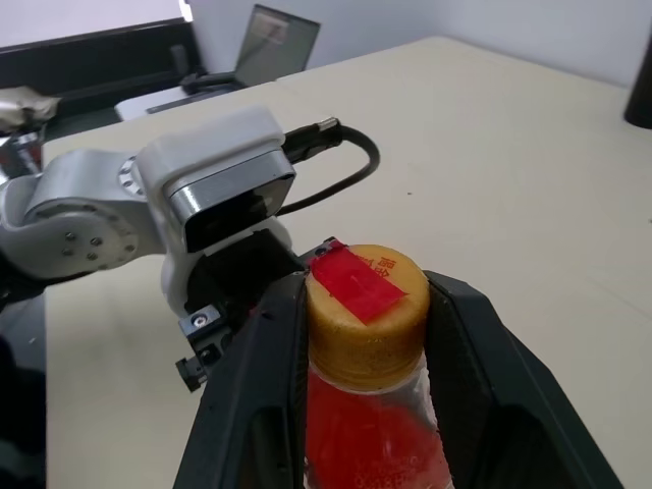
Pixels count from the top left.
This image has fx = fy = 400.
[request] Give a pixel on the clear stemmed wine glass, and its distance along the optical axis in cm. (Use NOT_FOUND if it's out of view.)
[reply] NOT_FOUND
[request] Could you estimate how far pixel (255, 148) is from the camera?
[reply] 13.3cm
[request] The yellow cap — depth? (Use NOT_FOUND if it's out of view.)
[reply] 8.4cm
